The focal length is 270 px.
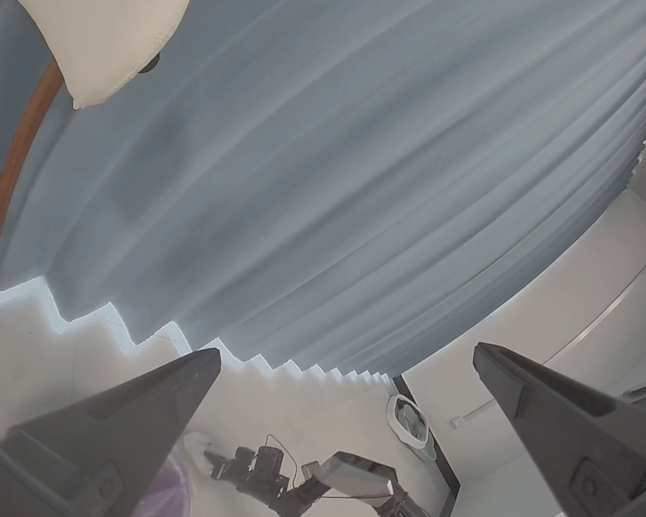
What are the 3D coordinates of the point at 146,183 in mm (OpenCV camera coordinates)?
(-295, -114, 401)

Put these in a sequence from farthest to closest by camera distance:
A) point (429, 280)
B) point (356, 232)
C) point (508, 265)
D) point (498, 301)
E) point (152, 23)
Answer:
point (498, 301), point (508, 265), point (429, 280), point (356, 232), point (152, 23)

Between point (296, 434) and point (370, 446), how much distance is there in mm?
587

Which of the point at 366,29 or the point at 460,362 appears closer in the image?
the point at 366,29

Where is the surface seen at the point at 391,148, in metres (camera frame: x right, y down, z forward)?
(0.138, -0.220, 0.513)

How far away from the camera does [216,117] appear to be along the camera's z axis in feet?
1.172

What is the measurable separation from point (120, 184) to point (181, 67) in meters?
0.234

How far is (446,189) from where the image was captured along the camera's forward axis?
68.1 centimetres

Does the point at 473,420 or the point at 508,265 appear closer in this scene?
the point at 508,265

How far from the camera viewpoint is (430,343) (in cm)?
187.6

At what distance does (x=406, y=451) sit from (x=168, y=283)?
1.851m

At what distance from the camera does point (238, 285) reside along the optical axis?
2.519ft

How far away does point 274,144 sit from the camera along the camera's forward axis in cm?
45.9

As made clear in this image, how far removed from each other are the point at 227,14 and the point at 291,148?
0.252 meters

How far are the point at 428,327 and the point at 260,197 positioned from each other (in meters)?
1.376

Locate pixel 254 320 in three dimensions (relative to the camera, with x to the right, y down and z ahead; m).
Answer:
(-0.216, 0.199, 0.868)

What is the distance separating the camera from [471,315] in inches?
70.29

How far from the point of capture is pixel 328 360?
132.2cm

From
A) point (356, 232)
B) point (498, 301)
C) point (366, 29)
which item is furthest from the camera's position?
point (498, 301)

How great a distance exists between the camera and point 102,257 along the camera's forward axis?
45.2 centimetres

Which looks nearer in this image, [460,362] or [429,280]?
[429,280]

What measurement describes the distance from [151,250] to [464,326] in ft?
6.951

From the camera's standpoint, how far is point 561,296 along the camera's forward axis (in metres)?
1.828
